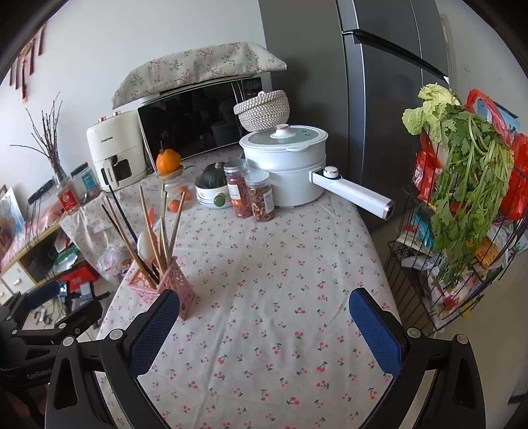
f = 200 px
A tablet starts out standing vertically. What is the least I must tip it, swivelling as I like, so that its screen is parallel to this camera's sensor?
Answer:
Around 34 degrees
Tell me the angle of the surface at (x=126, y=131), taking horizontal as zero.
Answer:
Around 90 degrees
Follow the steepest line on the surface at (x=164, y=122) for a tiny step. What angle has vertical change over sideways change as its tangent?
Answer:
Around 87 degrees
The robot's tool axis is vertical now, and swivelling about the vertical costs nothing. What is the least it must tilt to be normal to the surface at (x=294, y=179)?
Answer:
Around 88 degrees
